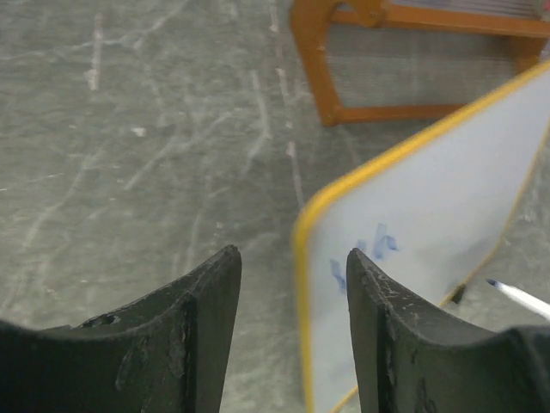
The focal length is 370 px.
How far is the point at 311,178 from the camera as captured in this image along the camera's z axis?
1.527ft

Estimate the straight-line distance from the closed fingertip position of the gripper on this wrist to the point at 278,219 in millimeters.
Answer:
285

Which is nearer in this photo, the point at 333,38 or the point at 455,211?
the point at 455,211

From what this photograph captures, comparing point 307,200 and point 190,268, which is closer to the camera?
point 190,268

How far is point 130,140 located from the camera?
414 mm

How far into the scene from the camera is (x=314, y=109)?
0.504 metres

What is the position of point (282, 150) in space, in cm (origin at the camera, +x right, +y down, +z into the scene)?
(1.0, -7.0, 46.7)

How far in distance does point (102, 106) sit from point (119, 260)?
170 mm

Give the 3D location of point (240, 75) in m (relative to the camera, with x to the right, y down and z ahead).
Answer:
(-0.044, -0.169, 0.485)

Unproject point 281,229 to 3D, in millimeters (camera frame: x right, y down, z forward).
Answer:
(8, 26, 431)

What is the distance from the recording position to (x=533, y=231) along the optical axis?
22.21 inches

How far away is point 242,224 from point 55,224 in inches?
7.03

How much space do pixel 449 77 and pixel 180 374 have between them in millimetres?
677

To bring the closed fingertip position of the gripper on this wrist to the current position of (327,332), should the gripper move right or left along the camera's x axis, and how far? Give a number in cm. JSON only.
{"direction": "right", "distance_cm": 2.9}

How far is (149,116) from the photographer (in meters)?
0.429

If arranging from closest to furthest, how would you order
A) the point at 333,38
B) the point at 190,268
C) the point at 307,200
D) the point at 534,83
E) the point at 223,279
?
the point at 223,279, the point at 534,83, the point at 190,268, the point at 307,200, the point at 333,38

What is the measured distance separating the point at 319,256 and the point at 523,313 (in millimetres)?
473

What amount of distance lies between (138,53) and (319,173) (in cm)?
25.7

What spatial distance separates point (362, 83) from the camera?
0.546 metres

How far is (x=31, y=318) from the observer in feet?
1.100

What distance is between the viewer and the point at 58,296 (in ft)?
1.135

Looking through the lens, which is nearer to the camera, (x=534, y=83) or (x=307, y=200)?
(x=534, y=83)

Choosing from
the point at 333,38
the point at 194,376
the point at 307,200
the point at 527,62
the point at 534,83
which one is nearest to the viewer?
the point at 194,376

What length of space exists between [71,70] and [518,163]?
485 mm

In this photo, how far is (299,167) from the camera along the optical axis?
18.35 inches

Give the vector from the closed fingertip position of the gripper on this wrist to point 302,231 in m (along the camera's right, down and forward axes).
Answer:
(0.006, -0.007, 0.030)

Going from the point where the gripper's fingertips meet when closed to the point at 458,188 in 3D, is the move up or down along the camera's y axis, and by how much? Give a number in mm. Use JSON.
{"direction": "up", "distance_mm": 33}
